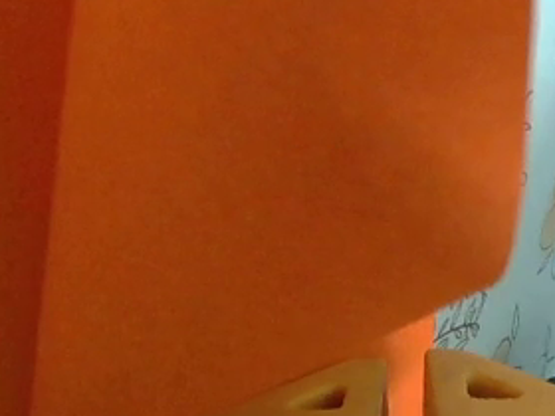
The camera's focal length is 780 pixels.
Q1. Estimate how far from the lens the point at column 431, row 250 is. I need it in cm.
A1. 8.8 cm

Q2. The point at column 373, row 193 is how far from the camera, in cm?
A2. 7.9 cm

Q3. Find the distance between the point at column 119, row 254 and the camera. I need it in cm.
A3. 6.6 cm

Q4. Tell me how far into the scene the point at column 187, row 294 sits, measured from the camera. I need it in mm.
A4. 70 mm

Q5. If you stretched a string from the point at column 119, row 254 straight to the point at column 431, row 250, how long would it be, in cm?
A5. 3.7 cm

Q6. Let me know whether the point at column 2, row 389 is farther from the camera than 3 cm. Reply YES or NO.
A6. YES

